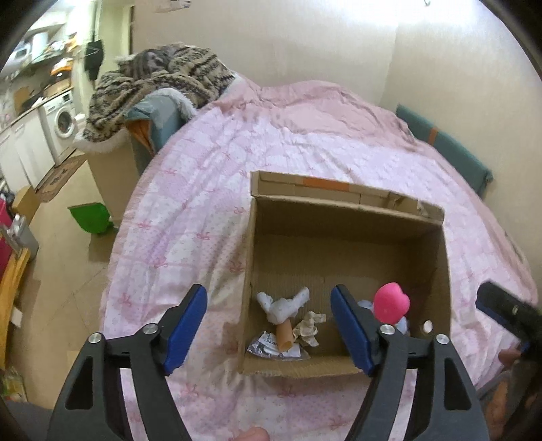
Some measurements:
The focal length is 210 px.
Q1. What is the direct line distance between the pink heart-shaped soft toy at (391, 302) and the green dustpan at (89, 217) in inches?
A1. 47.2

Q2. How much distance separates the camera from the foil wrapper at (271, 349) in inches?
A2. 8.8

Q3. Which sits closer to the camera, the pink heart-shaped soft toy at (391, 302) or the open cardboard box at (342, 217), in this frame?
A3. pink heart-shaped soft toy

Q4. The pink quilt at (237, 162) — depth in inches?
A4. 20.7

Q5. How far away does the patterned fleece blanket at (159, 81) sit from the point where this was shot in inches?
A5. 16.7

Q6. 19in: is the green dustpan at (89, 217) farther than that from the camera? Write 1 for yes and 0 for no.
A6. 1

Q7. What distance separates the open cardboard box at (342, 217) from the patterned fleece blanket at (159, 81) in inches?
A7. 24.0

